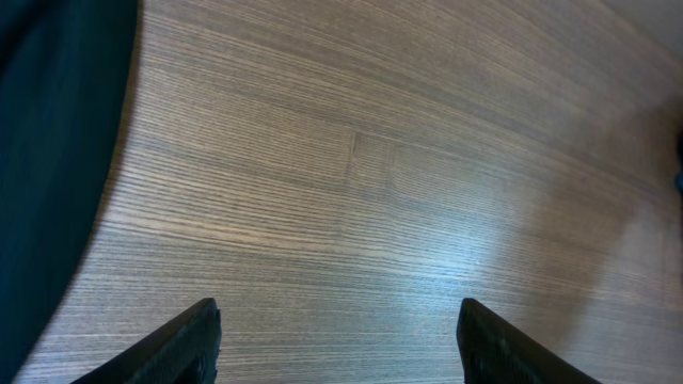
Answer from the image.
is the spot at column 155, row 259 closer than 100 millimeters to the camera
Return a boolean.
False
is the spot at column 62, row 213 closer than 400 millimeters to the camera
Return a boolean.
True
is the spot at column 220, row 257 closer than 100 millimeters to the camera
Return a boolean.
False
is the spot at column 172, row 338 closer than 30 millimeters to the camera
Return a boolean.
False
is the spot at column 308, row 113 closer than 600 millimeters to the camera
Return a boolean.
True
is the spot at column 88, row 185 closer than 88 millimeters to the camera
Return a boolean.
False
